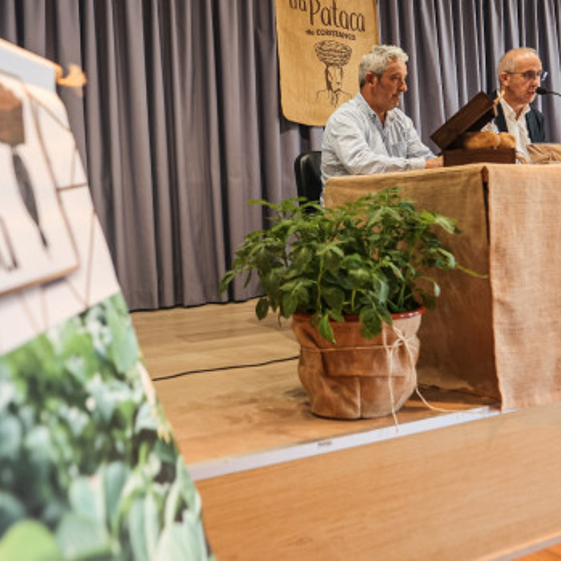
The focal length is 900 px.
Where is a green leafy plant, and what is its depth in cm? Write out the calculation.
Location: (346, 259)
Endpoints: (224, 275), (478, 275)
Size in pixels = 478 − 224 = 254 px
Physical size ≈ 75.3 cm
Distance from the camera = focal length × physical size ÷ size in pixels = 900 × 75.3 ÷ 254 = 266.8 cm
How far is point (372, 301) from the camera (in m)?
2.496
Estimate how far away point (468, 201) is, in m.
2.753
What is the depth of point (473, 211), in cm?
273.3
